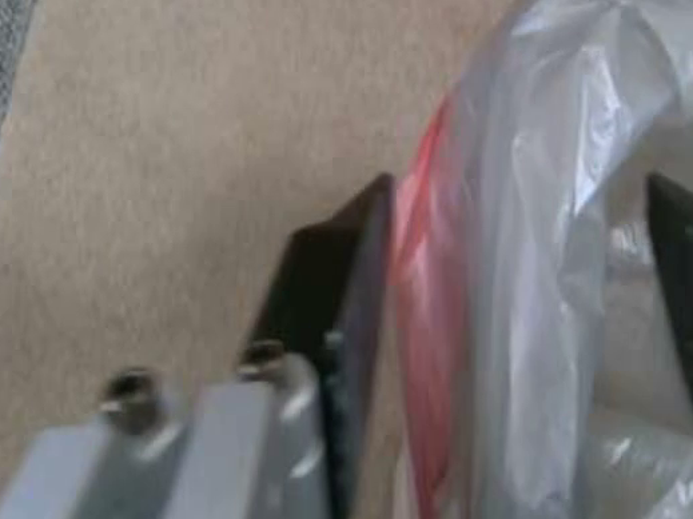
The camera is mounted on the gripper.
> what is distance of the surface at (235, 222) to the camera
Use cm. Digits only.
37.9
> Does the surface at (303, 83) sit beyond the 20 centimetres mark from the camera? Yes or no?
yes
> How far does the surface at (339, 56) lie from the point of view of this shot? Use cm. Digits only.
41.5
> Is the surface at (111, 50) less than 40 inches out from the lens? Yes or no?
yes
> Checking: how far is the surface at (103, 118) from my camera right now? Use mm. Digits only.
394
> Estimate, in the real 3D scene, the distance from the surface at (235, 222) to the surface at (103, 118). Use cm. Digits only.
8.8
